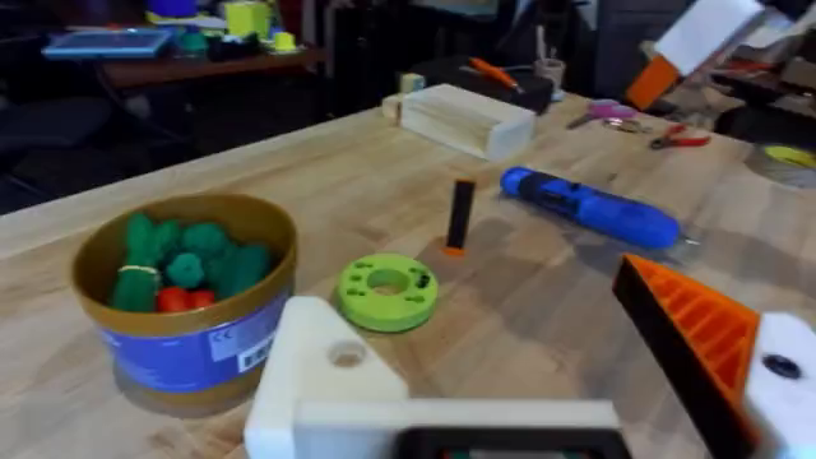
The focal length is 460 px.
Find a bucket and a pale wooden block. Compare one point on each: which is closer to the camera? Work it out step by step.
Bucket: pixel (188, 355), depth: about 27.2 cm
Pale wooden block: pixel (482, 126), depth: about 68.6 cm
Comparison: 27.2 < 68.6
Closer: bucket
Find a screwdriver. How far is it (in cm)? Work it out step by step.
Location: (610, 214)
Opposite edges: (501, 178), (680, 237)
Span in the image = sqrt((680 - 501)^2 + (237 - 178)^2) = 188 px
Actual span: about 20.6 cm
Depth = focal length * actual span / span in the image = 460 * 20.6 / 188 = 50.4 cm
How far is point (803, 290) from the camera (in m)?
0.471
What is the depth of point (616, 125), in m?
0.852
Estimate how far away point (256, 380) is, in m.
0.322
